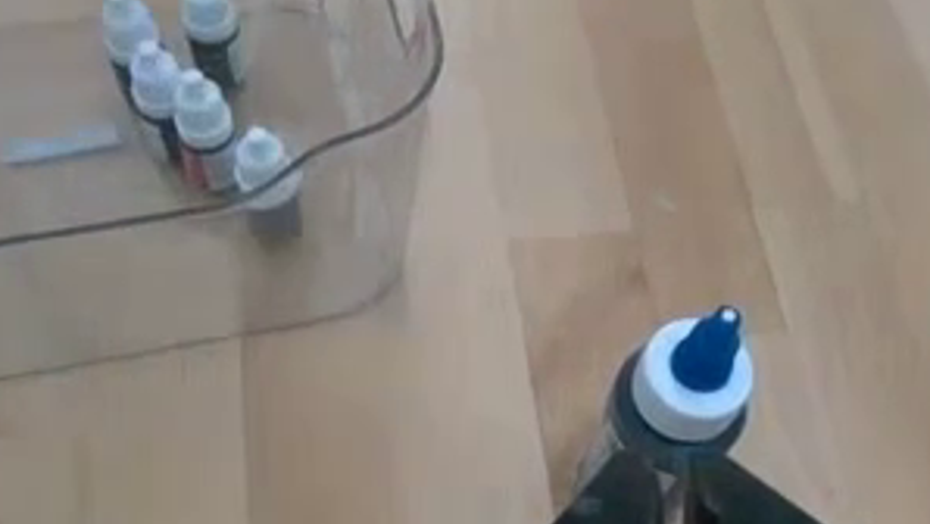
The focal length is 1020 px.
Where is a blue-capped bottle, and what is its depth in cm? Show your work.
Pixel: (678, 407)
Opposite edges: (617, 382), (742, 432)
Apparent size = sqrt((742 - 617)^2 + (432 - 382)^2) = 135 px
True size ≈ 3.2 cm
Depth = focal length * true size / apparent size = 1020 * 3.2 / 135 = 24.2 cm
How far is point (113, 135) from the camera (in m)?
0.353
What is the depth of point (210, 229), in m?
0.260
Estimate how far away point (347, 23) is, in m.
0.391
